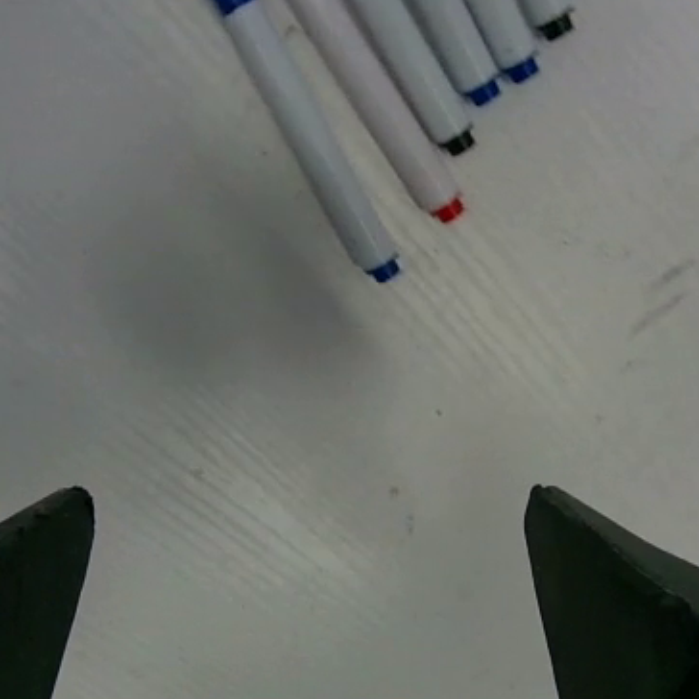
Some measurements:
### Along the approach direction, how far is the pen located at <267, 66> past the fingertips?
about 9.0 cm

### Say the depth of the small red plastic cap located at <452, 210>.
about 18.6 cm

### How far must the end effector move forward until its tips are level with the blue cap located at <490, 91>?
about 9.1 cm

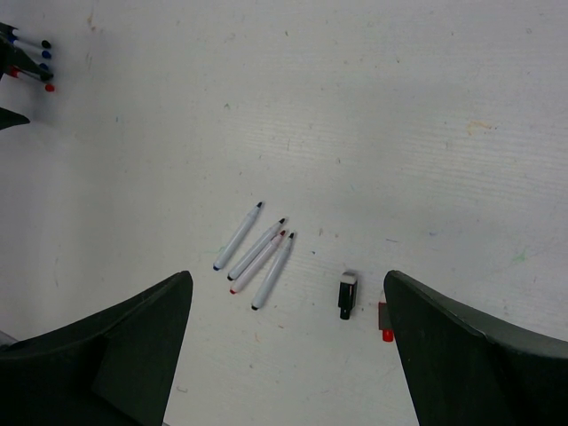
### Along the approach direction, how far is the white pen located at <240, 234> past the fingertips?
about 13.0 cm

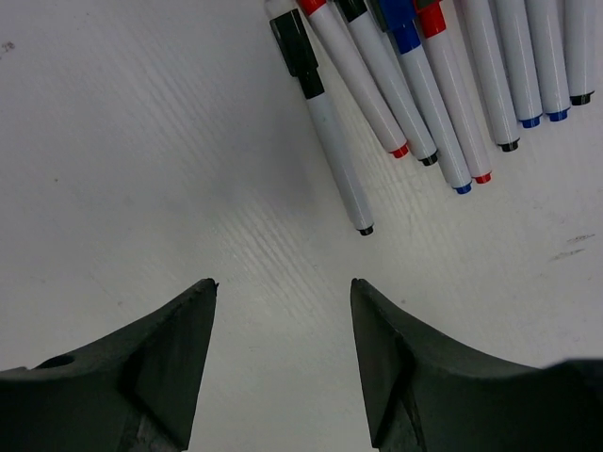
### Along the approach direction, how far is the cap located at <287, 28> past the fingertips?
about 7.4 cm

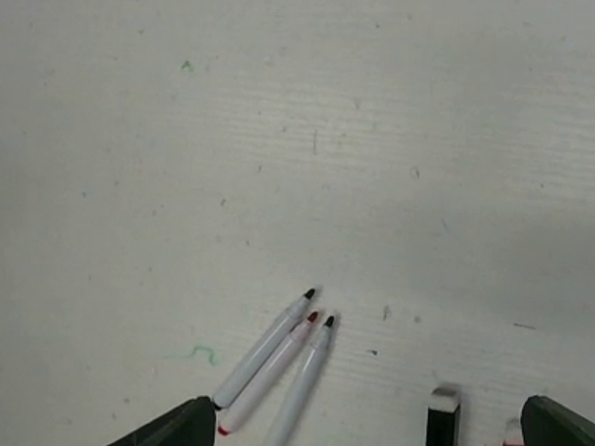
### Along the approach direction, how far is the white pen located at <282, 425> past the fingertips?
about 6.3 cm

